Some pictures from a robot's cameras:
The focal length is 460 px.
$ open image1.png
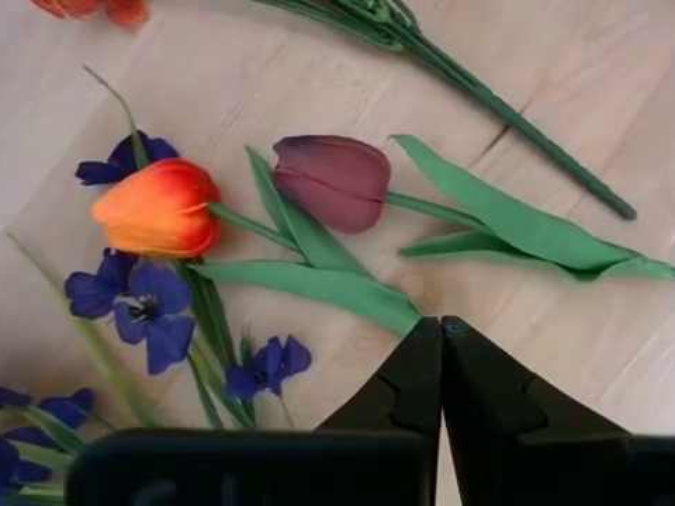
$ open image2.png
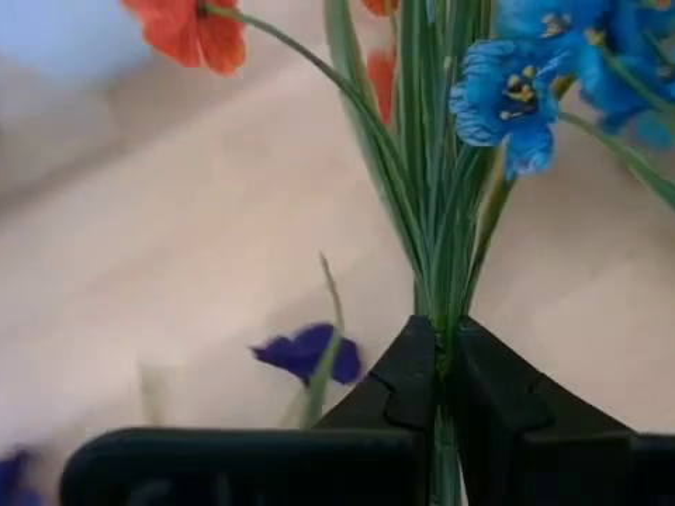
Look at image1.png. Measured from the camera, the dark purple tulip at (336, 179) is 16 cm away.
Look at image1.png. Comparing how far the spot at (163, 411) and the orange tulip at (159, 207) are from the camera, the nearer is the orange tulip at (159, 207).
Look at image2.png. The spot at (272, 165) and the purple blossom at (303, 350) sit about 8 cm from each other.
